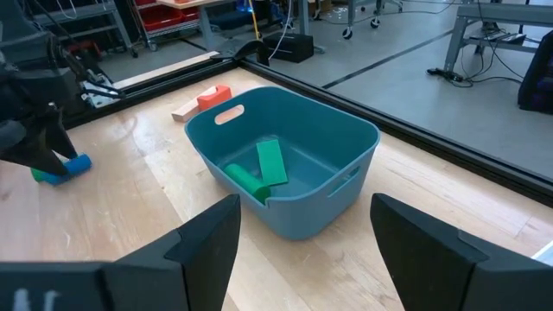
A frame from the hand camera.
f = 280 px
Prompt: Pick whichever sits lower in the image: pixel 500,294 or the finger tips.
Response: Pixel 500,294 is lower in the image.

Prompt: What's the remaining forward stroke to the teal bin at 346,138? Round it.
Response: Estimated 21 cm.

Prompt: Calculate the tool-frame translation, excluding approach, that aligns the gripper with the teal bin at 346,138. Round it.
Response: Go 7 cm to the right and 4 cm down.

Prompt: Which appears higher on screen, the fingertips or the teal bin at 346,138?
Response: In the picture, the teal bin at 346,138 appears higher than the fingertips.

